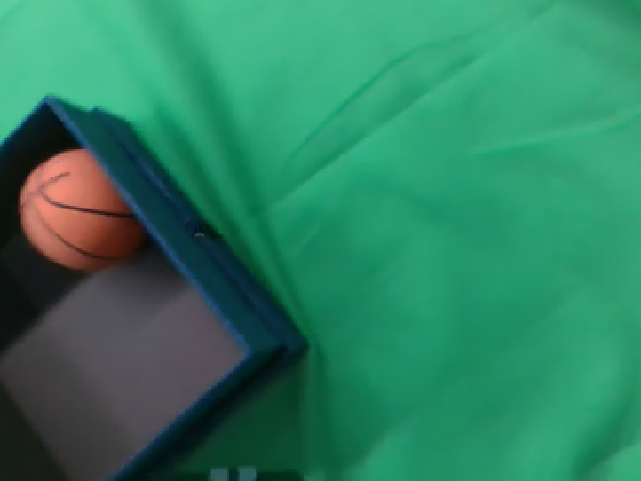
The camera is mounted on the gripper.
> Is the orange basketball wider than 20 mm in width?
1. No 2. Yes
2
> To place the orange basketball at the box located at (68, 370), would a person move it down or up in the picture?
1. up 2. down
2
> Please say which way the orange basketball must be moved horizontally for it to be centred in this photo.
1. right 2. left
1
